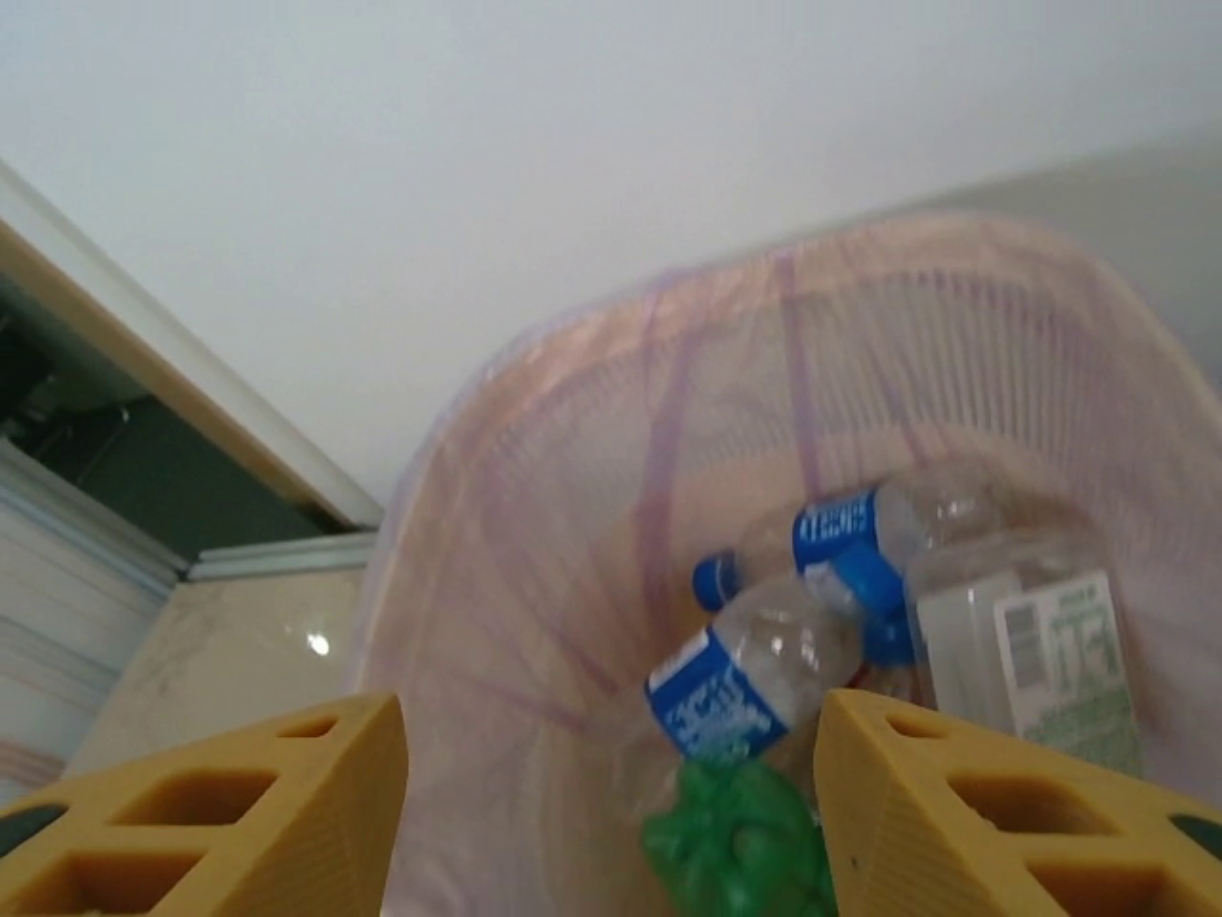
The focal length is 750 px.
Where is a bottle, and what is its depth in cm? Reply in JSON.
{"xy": [927, 507], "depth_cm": 32.1}
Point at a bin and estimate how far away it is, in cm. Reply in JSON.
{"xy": [812, 367], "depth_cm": 32.1}
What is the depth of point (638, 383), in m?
0.335
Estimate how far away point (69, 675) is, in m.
0.858
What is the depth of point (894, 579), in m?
0.301
